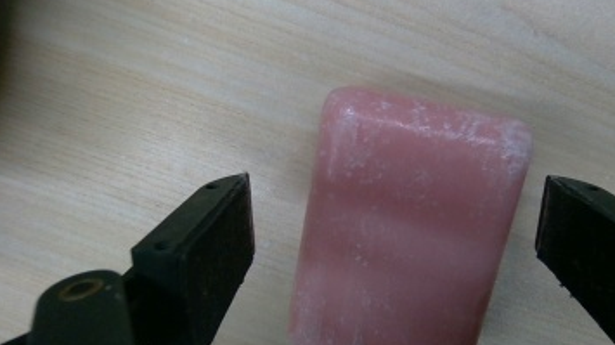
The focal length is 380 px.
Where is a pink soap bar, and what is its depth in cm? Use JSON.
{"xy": [421, 162], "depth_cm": 9.0}
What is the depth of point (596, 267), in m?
0.075
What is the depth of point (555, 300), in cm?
12.4
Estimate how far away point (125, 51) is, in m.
0.123
